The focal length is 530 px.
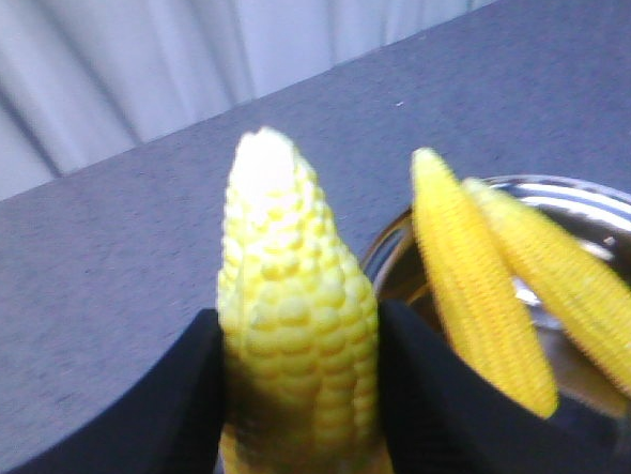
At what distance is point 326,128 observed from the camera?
1.922 ft

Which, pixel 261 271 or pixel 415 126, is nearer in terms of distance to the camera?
pixel 261 271

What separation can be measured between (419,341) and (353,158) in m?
0.47

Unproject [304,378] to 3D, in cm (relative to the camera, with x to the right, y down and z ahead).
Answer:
(-0.3, 3.1, 11.9)

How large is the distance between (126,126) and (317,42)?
23.4cm

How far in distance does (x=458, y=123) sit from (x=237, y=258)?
0.50 metres

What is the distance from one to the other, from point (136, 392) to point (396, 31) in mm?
638

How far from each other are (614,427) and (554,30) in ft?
1.56

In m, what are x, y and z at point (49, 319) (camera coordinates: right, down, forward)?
(-0.243, 0.075, 0.487)

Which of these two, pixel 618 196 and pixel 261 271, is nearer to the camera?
pixel 261 271

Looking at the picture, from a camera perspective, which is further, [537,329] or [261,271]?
[537,329]

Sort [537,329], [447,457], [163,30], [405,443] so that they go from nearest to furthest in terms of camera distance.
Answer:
[447,457]
[405,443]
[537,329]
[163,30]

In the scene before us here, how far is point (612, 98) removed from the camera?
0.57m

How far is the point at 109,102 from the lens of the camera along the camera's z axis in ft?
1.79

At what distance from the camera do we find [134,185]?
56.4 cm

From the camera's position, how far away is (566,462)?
6.5 cm

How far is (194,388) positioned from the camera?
0.08 meters

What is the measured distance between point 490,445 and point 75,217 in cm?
55.2

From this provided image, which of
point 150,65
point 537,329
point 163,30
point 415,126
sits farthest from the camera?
point 415,126

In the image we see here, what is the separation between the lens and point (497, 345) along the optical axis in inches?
12.74

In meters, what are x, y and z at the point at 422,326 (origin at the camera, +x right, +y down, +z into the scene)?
(0.021, 0.017, 0.105)

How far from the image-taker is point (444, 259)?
0.33m

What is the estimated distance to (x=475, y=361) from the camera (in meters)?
0.33
